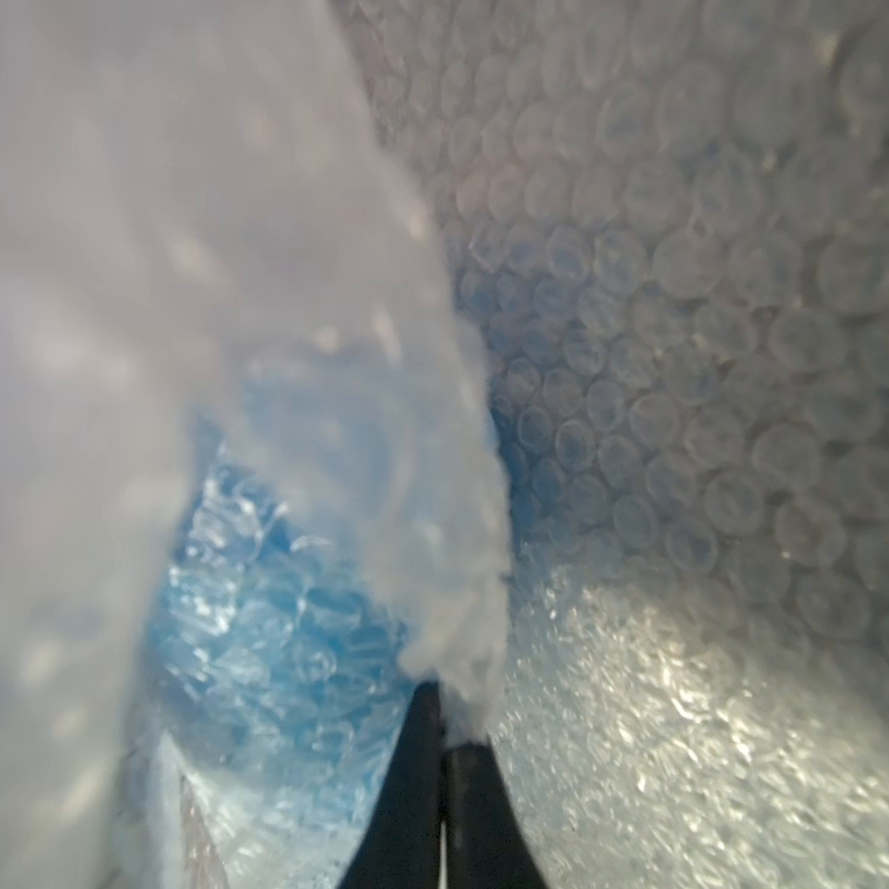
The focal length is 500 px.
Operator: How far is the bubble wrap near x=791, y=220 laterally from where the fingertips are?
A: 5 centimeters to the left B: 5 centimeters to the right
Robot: B: 5 centimeters to the right
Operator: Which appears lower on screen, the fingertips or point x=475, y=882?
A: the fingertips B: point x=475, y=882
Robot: B: point x=475, y=882
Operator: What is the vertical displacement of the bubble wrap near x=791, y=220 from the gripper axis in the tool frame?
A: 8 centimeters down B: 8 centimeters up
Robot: B: 8 centimeters up
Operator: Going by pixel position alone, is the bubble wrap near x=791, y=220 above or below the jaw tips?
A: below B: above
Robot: B: above
